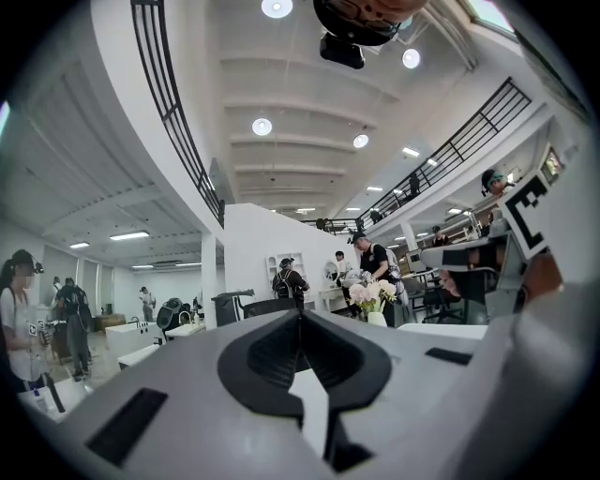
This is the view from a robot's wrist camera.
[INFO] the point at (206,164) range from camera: 323 cm.
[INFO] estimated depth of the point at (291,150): 575 cm.
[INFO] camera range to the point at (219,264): 553 cm.
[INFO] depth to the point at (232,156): 519 cm.
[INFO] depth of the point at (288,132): 493 cm.
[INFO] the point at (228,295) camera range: 225 cm.
